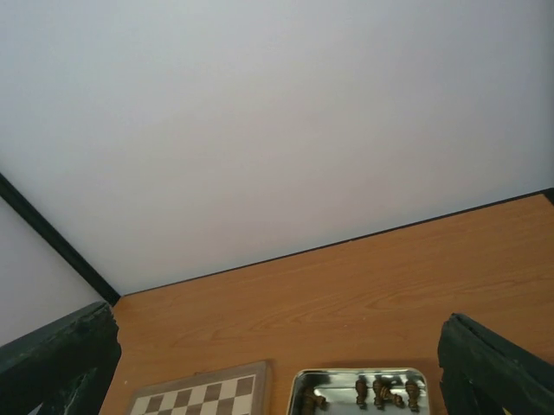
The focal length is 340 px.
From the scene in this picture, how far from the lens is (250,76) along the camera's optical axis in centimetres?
62.5

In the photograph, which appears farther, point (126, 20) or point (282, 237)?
point (282, 237)

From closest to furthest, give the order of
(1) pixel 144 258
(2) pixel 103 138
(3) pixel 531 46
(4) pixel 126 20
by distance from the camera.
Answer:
(3) pixel 531 46 → (4) pixel 126 20 → (2) pixel 103 138 → (1) pixel 144 258

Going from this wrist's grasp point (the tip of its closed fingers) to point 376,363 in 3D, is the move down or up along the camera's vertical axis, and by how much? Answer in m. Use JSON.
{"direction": "down", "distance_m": 0.207}

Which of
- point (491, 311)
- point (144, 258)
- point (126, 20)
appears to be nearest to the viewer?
point (491, 311)

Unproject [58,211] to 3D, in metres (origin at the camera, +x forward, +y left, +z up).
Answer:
(0.894, 0.581, -0.015)

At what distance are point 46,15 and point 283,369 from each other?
76.6cm

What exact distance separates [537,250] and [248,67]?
579 mm

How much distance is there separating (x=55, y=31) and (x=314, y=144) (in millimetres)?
536

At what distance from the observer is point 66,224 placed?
917mm

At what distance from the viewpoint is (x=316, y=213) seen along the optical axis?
775mm

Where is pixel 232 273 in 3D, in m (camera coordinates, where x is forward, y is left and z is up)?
(0.867, 0.113, -0.173)

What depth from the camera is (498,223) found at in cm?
62.3

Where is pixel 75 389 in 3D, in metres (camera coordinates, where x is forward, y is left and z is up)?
(0.081, 0.048, -0.044)

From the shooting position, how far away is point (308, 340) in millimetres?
600

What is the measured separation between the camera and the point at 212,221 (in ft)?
2.731

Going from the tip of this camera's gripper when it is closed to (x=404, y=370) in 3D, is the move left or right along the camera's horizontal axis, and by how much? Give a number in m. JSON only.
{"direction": "right", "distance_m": 0.164}

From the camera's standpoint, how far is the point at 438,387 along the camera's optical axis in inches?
17.54

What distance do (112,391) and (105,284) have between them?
0.396 metres

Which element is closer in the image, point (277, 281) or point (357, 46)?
point (357, 46)

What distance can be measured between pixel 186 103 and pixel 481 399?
68.3 centimetres

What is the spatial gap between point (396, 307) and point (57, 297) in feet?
2.876

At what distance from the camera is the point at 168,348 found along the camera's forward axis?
740 millimetres

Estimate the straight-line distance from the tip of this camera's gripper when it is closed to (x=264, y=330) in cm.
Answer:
60.5

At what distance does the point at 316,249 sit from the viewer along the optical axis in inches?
31.67

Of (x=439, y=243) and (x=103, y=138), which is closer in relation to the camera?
(x=439, y=243)

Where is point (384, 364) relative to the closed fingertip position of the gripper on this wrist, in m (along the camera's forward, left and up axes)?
(0.410, -0.161, -0.206)
